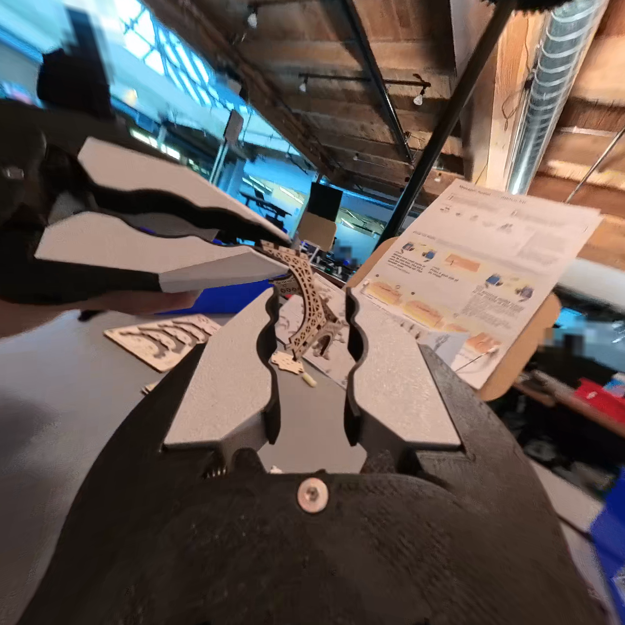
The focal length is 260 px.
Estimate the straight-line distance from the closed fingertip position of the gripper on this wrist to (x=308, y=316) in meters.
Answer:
0.017

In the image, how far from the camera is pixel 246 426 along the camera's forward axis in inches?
2.61

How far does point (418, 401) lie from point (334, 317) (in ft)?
0.362

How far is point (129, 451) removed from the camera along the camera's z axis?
0.198 ft

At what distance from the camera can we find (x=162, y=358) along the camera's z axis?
0.998 ft

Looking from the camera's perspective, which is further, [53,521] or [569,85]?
[569,85]

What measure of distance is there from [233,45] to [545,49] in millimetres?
4675

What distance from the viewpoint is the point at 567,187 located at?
13.595 feet

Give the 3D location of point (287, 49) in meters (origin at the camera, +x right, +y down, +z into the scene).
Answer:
(-0.376, -3.916, 3.911)

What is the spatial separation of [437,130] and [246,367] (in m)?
1.024

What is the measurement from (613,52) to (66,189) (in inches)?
155.59

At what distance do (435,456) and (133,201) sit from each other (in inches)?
6.12

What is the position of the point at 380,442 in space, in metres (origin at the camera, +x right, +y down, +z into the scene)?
(0.017, 0.034, 0.068)

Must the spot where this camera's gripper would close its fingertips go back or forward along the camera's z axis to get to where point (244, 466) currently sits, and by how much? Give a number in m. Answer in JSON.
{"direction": "back", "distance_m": 0.096}

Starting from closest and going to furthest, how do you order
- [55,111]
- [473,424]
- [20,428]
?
[473,424] < [55,111] < [20,428]

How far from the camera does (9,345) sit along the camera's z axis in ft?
0.767

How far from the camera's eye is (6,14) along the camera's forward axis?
3.722 meters

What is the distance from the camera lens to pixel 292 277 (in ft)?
0.505

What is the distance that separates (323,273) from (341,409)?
1575 mm

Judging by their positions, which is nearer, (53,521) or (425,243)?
(53,521)

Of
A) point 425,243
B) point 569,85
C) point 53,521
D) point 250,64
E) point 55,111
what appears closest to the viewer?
point 55,111

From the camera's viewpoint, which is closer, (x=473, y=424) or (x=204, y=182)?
(x=473, y=424)

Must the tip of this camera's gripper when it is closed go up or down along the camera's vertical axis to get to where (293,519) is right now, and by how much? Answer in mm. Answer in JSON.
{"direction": "down", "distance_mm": 51}

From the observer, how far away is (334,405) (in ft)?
1.246

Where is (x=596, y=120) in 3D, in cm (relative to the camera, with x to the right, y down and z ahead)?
(321.7, -217.2, 297.4)

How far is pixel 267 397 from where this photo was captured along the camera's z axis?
73mm

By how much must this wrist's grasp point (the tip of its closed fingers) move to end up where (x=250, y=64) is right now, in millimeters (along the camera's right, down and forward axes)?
(-1108, -4390, 4506)
